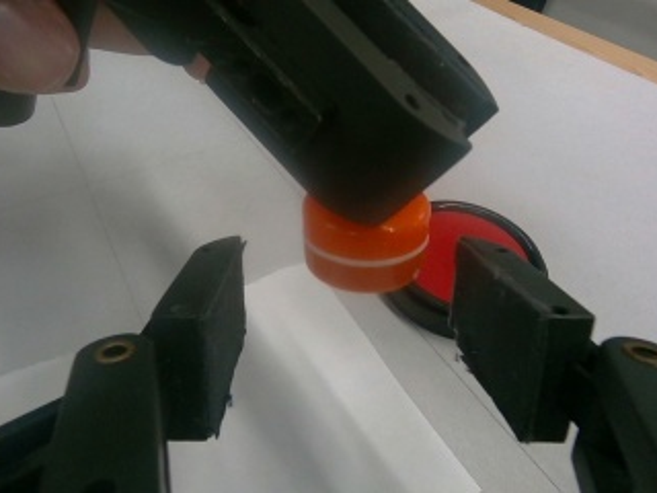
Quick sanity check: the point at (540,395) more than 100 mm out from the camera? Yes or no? No.
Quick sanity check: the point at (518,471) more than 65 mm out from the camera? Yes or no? Yes.
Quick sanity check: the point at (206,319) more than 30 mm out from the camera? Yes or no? Yes.
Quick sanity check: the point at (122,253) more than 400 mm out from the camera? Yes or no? No.
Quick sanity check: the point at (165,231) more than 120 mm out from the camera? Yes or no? Yes.
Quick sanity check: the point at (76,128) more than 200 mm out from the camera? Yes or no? Yes.
